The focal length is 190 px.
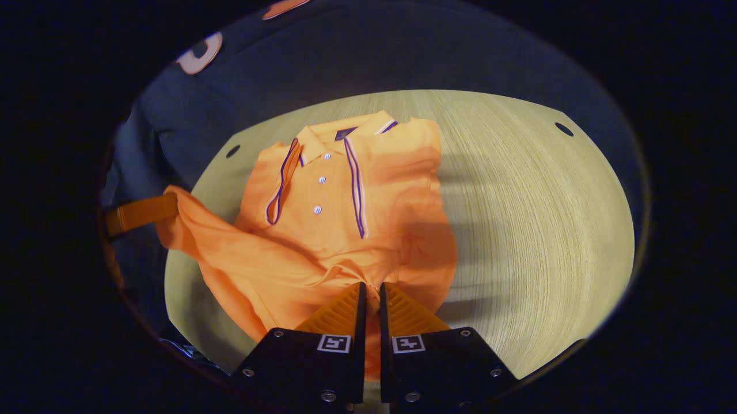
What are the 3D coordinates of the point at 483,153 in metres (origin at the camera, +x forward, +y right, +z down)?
(0.196, 0.148, -0.087)

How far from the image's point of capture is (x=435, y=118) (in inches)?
10.12

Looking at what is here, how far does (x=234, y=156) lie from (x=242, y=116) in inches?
7.75

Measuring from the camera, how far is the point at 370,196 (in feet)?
0.597

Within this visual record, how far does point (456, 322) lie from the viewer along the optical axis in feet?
0.363

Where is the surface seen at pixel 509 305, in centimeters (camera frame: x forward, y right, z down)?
(10.1, 11.6, 8.7)

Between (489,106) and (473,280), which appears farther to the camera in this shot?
(489,106)

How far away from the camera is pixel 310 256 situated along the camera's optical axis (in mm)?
164

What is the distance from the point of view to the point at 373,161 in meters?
0.210

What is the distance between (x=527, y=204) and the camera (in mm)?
145

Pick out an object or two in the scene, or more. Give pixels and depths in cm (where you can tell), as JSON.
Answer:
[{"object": "shirt", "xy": [339, 195], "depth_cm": 19.4}, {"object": "table", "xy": [529, 230]}]

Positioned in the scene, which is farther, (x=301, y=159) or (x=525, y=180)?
(x=301, y=159)

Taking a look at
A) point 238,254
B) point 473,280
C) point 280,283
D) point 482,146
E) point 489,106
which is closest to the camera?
point 473,280

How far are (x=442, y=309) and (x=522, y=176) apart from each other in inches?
7.58

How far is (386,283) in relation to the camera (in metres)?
0.133

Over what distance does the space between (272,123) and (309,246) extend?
1.463 ft

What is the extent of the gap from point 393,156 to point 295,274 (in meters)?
0.178

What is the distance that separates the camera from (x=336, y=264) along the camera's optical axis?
0.485ft
